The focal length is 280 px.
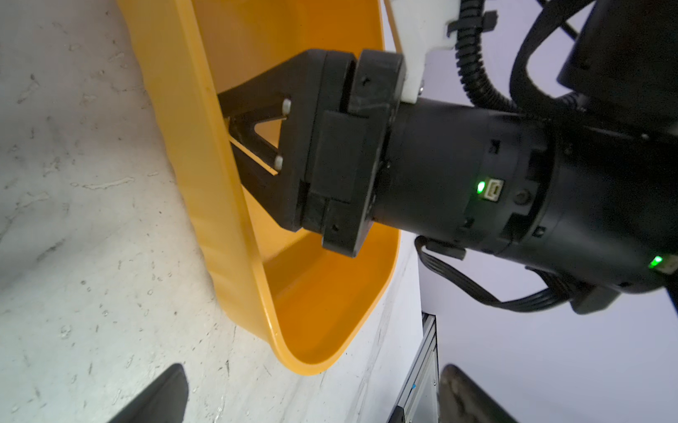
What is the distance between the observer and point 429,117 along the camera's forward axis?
0.11m

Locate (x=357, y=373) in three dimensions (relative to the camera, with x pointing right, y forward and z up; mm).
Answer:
(21, 331, -181)

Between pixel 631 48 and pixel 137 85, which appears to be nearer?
pixel 631 48

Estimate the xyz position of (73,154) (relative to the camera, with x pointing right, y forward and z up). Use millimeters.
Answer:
(-114, 111, 23)

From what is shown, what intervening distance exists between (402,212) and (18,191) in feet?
0.49

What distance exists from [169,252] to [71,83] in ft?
0.27

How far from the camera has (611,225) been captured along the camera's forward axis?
10.2cm

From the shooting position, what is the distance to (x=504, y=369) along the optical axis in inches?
22.72

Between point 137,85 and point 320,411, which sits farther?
point 320,411

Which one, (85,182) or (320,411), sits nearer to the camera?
(85,182)

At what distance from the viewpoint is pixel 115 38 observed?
0.407ft

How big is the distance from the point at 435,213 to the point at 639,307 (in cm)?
52.0

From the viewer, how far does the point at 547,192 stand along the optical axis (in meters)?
0.10

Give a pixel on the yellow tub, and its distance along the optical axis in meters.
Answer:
(201,192), 0.128 meters

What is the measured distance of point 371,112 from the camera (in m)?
0.09

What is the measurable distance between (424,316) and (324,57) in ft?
1.97

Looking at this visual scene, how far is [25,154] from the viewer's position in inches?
3.90

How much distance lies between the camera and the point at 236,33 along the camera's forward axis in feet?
0.58
